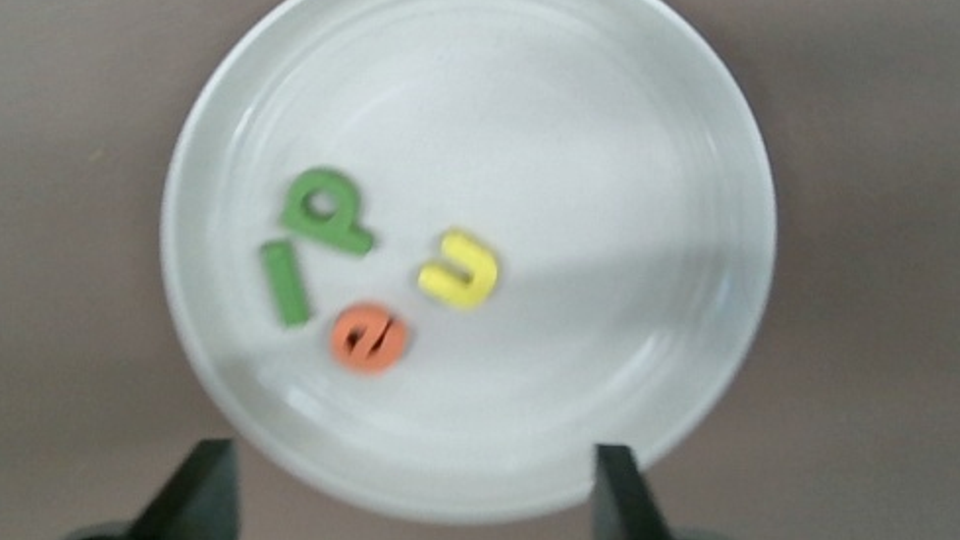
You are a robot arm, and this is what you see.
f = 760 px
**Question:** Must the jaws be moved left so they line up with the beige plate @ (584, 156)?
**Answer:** nope

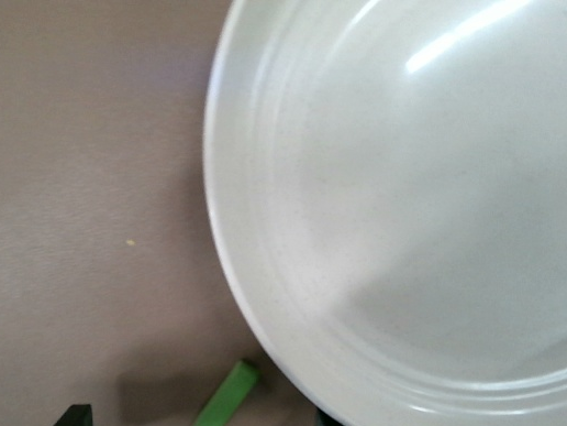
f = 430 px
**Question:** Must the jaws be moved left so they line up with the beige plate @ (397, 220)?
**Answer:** nope

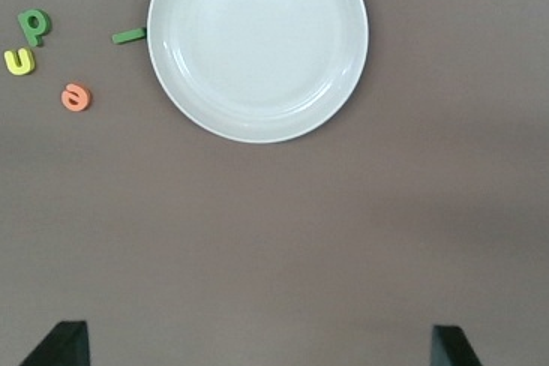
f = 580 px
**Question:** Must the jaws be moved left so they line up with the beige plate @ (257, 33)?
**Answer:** yep

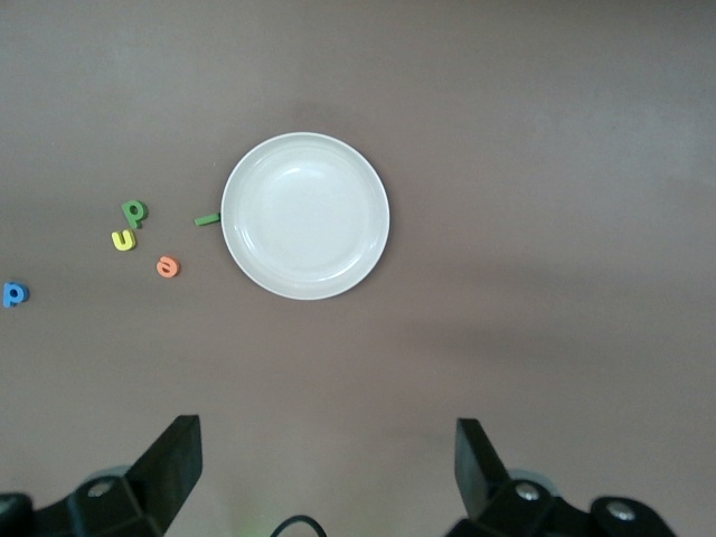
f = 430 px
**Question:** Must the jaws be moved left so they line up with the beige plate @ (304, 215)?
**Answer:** yep

